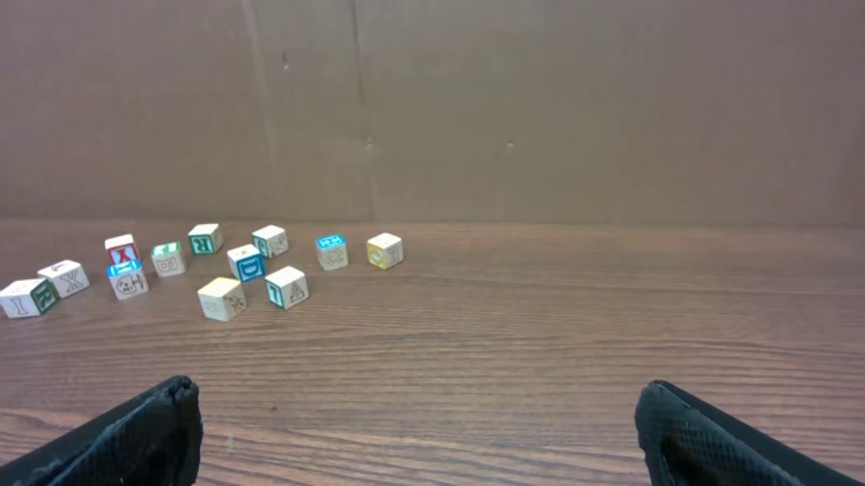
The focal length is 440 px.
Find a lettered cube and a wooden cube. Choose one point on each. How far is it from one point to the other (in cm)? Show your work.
Lettered cube: at (220, 296), depth ≈ 42.9 cm
Wooden cube: at (287, 281), depth ≈ 45.1 cm
Gap in the image plane ≈ 6.0 cm
Depth gap = 45.1 − 42.9 = 2.2 cm
Total distance = √(gap in the image plane² + depth gap²) = √(6.0² + 2.2²) = 6.4 cm
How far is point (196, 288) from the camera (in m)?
0.501
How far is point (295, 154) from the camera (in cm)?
63.2
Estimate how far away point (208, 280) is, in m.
0.519
